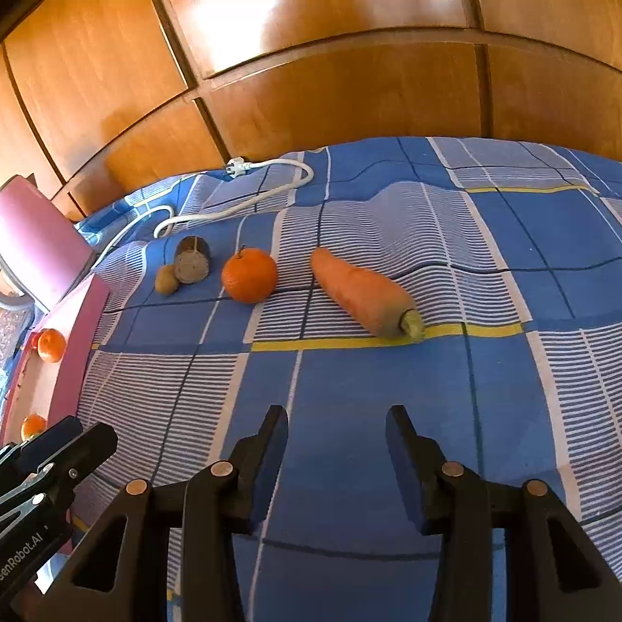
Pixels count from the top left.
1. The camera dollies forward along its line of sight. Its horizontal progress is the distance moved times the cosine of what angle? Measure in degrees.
45°
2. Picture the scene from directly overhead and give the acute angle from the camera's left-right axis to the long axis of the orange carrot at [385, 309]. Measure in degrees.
57°
